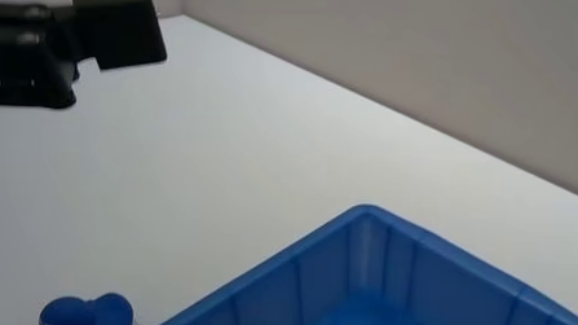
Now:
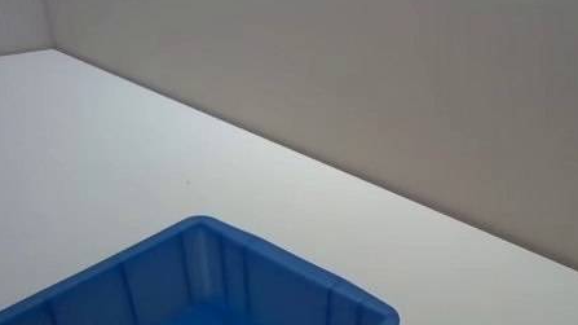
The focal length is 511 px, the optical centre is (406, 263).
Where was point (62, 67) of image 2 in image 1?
[196, 35]
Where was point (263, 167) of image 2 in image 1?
[400, 145]
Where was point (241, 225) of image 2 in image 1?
[386, 209]
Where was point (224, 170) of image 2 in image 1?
[361, 147]
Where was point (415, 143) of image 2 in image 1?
[572, 125]
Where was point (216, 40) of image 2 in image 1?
[354, 8]
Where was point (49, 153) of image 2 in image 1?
[194, 125]
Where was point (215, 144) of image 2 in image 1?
[349, 118]
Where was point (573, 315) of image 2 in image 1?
out of view
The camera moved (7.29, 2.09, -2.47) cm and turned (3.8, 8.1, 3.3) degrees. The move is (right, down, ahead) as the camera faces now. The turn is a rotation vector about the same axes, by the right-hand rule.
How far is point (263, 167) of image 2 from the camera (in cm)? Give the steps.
Match in image 1: (400, 145)
Lens distortion: small
Without the rotation = (400, 145) rotated by (-3.8, -8.1, -3.3) degrees = (322, 182)
Disparity in x = 322 - 263 = 59 px
Pixels from centre = 322 - 406 = -84 px
Depth = (focal length × move right - pixels from centre × move ahead) / disparity = (511 × 7.29 - (-84) × (-2.47)) / 59 = (3725.19 - 207.48) / 59 = 3517.71 / 59 = 59.6 cm
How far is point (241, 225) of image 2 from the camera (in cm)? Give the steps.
Match in image 1: (386, 209)
Lens distortion: small
Without the rotation = (386, 209) rotated by (-3.8, -8.1, -3.3) degrees = (311, 246)
Disparity in x = 311 - 241 = 70 px
Pixels from centre = 311 - 406 = -95 px
Depth = (focal length × move right - pixels from centre × move ahead) / disparity = (511 × 7.29 - (-95) × (-2.47)) / 70 = (3725.19 - 234.65) / 70 = 3490.54 / 70 = 49.9 cm
